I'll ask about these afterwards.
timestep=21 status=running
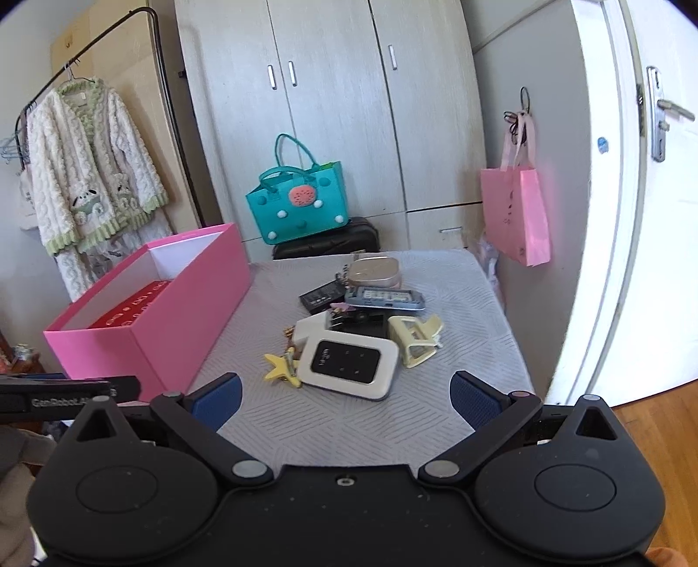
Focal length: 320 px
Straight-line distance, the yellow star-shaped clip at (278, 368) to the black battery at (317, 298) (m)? 0.147
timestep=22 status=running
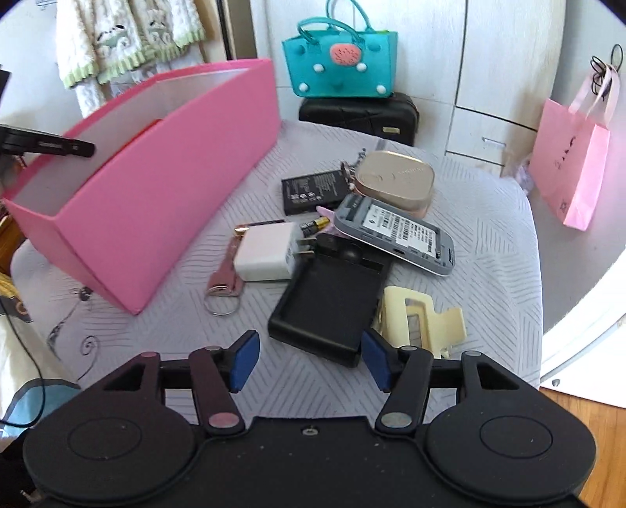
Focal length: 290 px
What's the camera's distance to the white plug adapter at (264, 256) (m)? 0.198
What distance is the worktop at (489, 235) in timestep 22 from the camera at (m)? 0.236
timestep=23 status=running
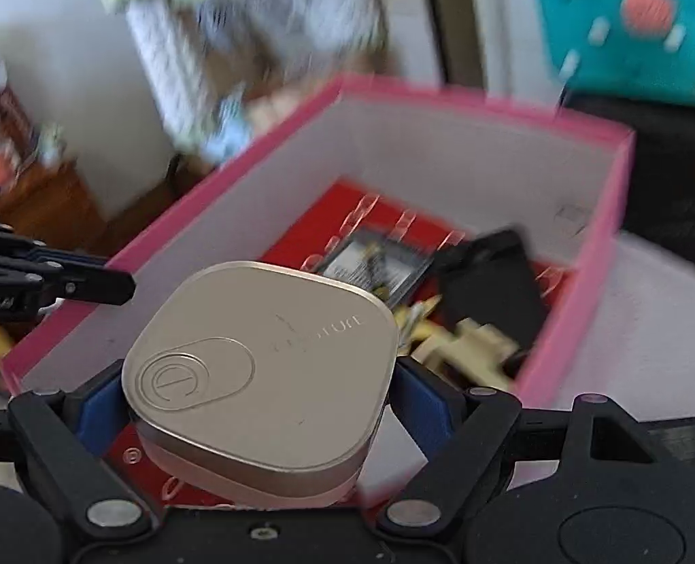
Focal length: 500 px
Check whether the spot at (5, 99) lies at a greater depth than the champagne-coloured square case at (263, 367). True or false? True.
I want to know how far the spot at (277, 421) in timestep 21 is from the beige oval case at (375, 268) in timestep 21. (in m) 0.261
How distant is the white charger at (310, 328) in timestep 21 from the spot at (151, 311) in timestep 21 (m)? 0.174
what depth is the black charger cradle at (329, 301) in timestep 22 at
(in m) 0.191
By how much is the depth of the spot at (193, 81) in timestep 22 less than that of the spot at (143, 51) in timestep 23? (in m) 0.559
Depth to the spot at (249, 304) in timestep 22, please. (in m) 0.207
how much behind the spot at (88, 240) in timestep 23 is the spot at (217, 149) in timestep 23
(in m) 0.194
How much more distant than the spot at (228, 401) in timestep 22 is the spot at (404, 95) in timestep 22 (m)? 0.736
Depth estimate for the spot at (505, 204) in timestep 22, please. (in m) 0.264
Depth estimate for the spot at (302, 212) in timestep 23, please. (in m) 0.357
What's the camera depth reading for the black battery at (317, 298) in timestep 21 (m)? 0.449
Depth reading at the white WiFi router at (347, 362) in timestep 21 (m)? 0.303
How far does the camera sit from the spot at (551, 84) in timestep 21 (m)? 0.541
